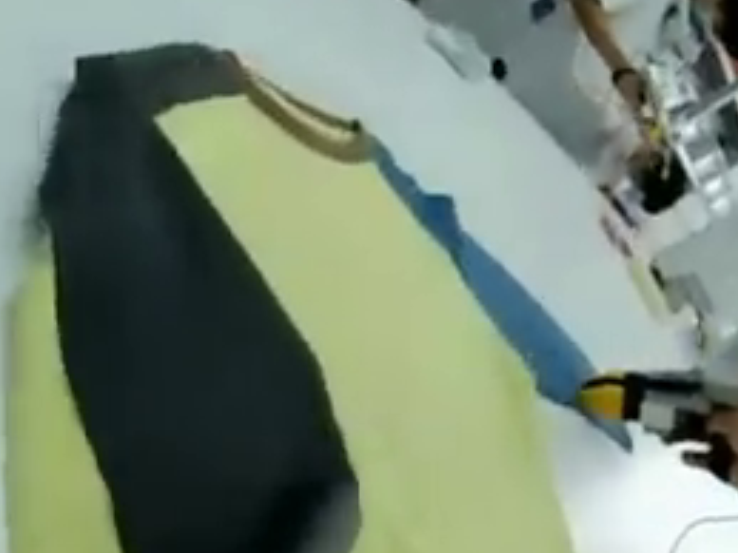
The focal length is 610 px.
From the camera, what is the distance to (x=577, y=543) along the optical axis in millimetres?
398

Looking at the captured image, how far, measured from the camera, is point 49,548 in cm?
13.9

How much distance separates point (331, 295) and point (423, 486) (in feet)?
0.350

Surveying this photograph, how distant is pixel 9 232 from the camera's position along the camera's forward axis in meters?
0.189

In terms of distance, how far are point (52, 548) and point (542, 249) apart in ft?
2.237

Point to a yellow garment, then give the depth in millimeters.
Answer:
[451, 494], 303 millimeters

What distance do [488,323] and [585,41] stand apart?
1384mm

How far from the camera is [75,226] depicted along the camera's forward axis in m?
0.202

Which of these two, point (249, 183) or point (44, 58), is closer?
point (44, 58)

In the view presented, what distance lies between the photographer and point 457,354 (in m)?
0.388

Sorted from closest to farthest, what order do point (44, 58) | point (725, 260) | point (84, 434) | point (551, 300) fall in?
1. point (84, 434)
2. point (44, 58)
3. point (551, 300)
4. point (725, 260)

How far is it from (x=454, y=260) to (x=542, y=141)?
1.047 m

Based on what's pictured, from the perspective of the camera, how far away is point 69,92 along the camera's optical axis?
25.2cm

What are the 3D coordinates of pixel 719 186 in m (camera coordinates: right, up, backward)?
(2.706, 0.852, -4.090)

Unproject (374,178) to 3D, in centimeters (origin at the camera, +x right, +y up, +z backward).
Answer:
(0.6, 7.2, -44.4)

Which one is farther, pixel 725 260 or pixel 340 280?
pixel 725 260

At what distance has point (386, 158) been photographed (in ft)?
1.565

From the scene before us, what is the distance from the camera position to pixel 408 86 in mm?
703

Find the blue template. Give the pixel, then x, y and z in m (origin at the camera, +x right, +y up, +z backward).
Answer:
[494,295], at (0.105, -0.012, -0.503)
